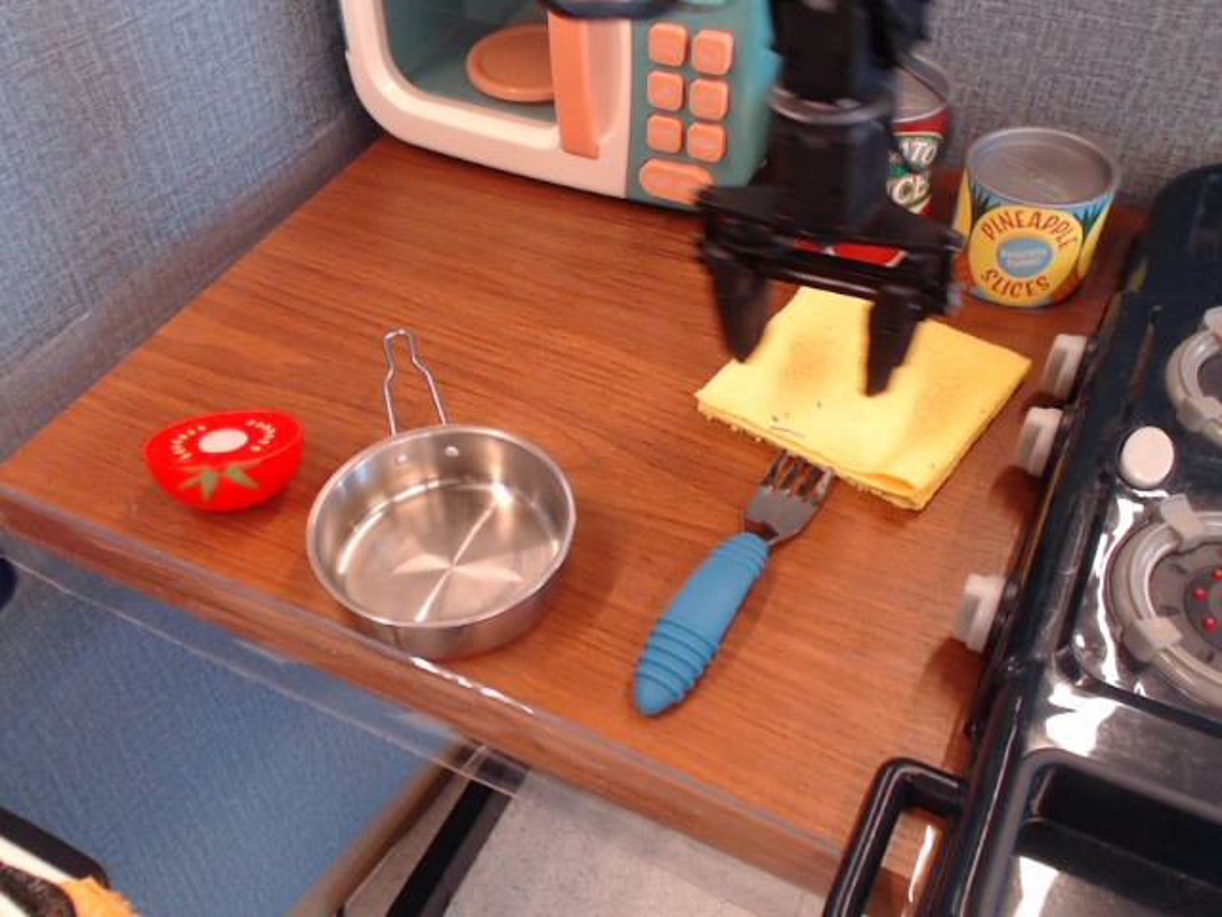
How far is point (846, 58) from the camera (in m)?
0.37
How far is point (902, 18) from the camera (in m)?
0.37
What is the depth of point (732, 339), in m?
0.46
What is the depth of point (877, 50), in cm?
37.9
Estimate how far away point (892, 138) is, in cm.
42.4
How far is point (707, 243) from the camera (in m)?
0.44
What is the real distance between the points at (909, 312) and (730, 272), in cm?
7.0
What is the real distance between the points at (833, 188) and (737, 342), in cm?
8.0
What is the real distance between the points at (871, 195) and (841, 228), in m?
0.02
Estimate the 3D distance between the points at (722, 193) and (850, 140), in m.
0.06
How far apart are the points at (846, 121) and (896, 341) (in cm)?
8.2
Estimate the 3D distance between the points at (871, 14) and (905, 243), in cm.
7.7
